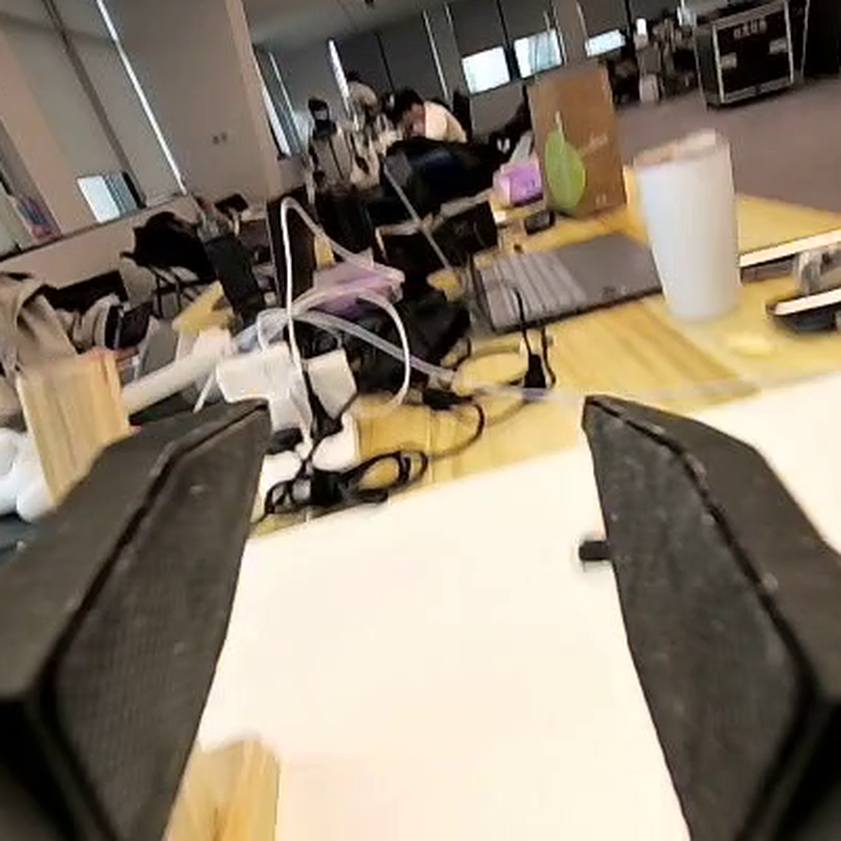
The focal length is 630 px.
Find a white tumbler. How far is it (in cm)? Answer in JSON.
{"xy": [684, 179], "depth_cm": 59.8}
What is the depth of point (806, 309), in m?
0.57
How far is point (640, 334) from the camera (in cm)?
66.4
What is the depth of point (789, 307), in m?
0.59
